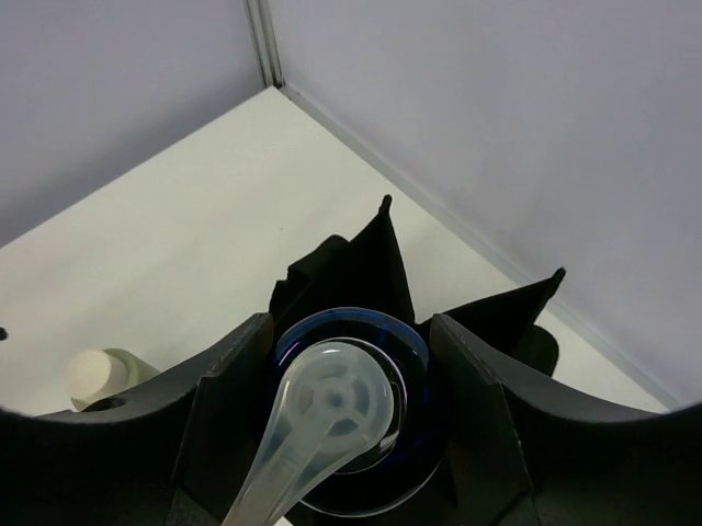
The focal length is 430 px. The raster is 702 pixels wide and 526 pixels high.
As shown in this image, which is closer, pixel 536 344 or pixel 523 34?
pixel 536 344

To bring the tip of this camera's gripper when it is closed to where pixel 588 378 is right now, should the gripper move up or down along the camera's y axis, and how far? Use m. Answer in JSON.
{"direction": "down", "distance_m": 0.124}

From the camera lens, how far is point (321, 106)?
767mm

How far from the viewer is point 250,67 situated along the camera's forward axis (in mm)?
788

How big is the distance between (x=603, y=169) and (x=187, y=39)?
0.626m

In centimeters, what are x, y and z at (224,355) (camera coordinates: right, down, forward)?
(-3.1, 2.1, 10.3)

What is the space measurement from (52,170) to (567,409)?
80.1cm

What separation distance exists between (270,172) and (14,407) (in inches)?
18.55

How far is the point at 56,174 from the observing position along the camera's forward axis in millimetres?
672

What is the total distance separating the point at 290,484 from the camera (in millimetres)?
89

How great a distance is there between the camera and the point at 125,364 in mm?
431

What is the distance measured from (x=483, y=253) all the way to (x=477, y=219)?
2.01 inches

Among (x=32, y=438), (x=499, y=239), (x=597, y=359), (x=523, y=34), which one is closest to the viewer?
(x=32, y=438)

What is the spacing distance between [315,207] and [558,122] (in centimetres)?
36.5

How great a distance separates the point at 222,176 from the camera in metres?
0.699

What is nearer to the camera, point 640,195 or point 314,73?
point 640,195

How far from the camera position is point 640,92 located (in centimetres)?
35.0

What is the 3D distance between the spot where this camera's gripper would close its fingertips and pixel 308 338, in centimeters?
3.8

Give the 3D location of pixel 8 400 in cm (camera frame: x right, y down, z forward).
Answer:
(-44.0, 16.8, 53.9)

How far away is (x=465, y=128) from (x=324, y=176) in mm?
252

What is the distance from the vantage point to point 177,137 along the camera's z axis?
782 mm

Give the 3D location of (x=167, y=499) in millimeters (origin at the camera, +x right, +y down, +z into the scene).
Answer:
(-29, 36, 66)

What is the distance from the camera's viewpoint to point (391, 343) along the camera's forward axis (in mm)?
111

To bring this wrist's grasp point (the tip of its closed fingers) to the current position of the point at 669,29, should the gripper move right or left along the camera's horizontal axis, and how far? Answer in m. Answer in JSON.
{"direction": "right", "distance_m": 0.230}

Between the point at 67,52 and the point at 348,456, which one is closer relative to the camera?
the point at 348,456

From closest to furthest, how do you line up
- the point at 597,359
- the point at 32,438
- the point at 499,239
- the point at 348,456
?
the point at 32,438 → the point at 348,456 → the point at 597,359 → the point at 499,239

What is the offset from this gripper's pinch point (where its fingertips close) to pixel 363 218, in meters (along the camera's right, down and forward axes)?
(0.014, -0.095, 0.512)
